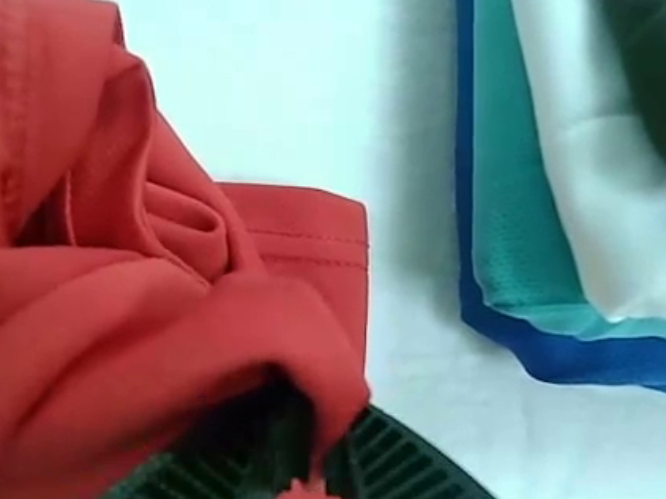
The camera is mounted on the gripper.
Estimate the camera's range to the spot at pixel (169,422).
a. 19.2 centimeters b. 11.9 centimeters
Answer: b.
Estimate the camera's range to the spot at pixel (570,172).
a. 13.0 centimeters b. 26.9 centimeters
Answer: a.
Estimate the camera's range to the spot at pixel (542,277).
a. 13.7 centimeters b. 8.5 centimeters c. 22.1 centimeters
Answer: a.
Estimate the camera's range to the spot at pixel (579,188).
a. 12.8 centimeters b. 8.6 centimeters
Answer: a.
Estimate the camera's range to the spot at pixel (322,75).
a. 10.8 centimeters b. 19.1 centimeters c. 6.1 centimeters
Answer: b.
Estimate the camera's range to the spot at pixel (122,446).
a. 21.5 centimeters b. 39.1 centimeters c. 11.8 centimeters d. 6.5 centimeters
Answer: c.
